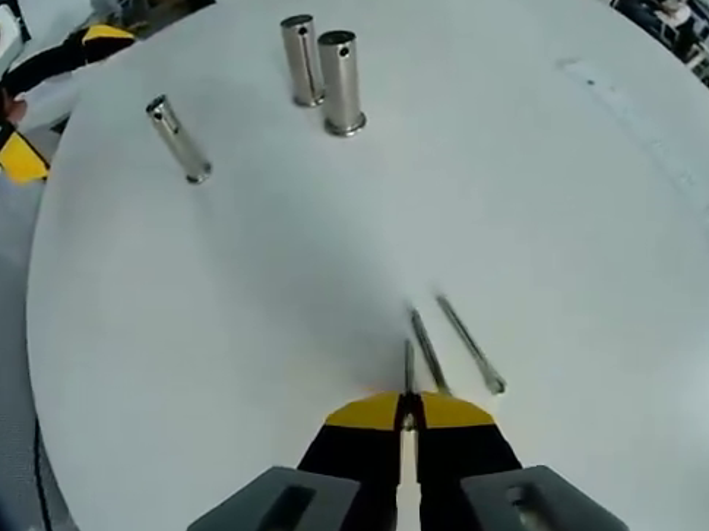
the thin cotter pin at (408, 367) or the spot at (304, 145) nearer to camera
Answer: the thin cotter pin at (408, 367)
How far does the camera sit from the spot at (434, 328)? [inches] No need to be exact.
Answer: 5 inches
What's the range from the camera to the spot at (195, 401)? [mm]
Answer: 127 millimetres
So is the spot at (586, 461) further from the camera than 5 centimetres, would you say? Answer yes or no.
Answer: yes
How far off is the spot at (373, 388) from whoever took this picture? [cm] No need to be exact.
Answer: 13 centimetres
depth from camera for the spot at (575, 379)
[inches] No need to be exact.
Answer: 5 inches
